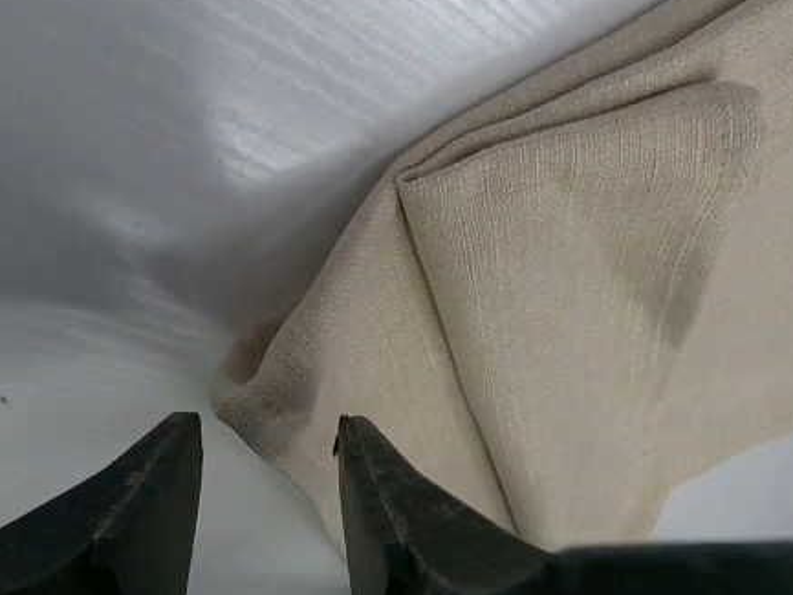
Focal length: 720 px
(1) From where this photo was taken, how far away is the cloth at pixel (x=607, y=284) (metres)? Round it.
Solution: Close to 0.20 metres.
(2) Exercise: find the lateral displacement from the fingertips to the cloth. Use metres. Round it.
Solution: About 0.09 metres to the right, I think.
